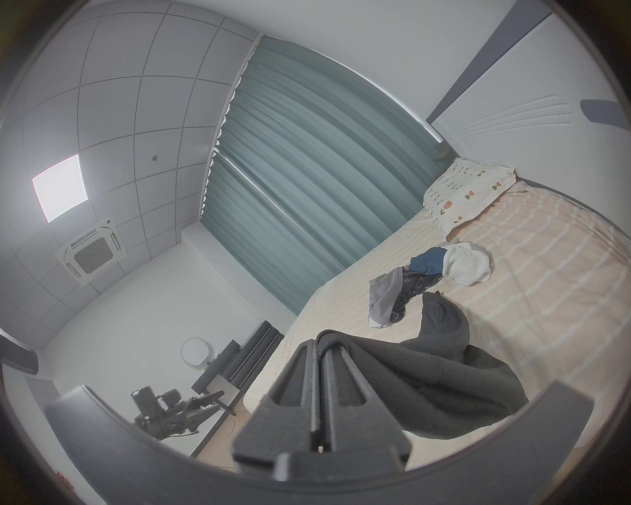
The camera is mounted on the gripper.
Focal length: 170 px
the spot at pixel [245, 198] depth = 2.299 metres
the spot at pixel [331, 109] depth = 1.315 metres
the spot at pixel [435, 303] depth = 0.431 metres
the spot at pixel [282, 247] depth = 2.447 metres
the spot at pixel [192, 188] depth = 2.316 metres
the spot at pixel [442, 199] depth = 0.733 metres
